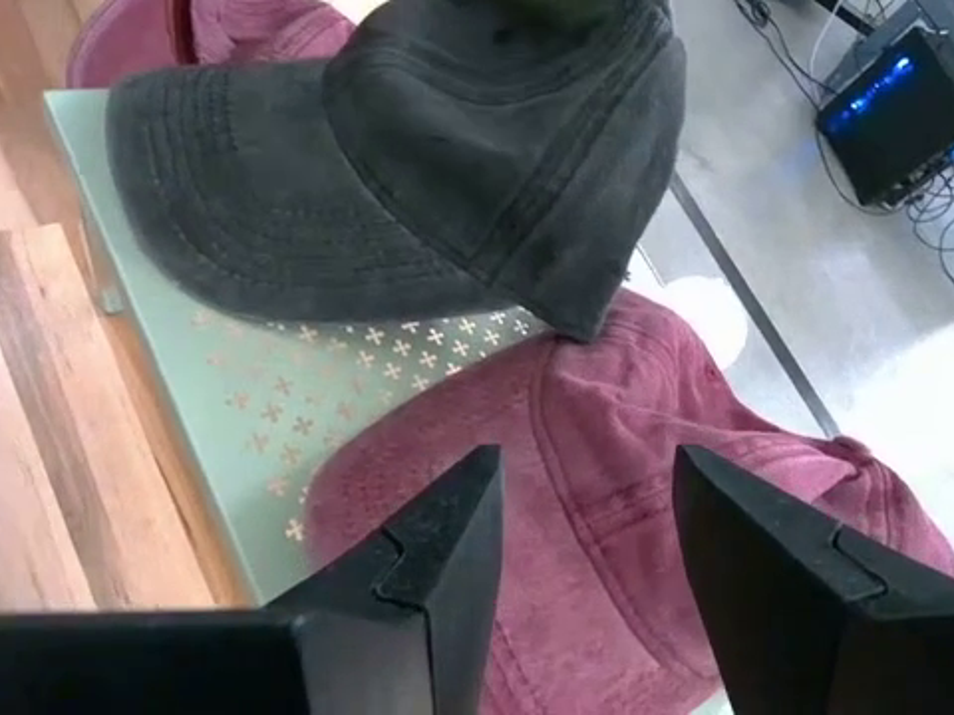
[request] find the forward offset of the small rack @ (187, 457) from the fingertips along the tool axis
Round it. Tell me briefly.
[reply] Approximately 9 centimeters.
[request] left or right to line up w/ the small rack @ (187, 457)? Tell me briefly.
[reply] Left, judging by the image.
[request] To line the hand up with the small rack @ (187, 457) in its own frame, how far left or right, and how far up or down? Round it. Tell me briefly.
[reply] The gripper should go 13 centimeters left and 5 centimeters down.
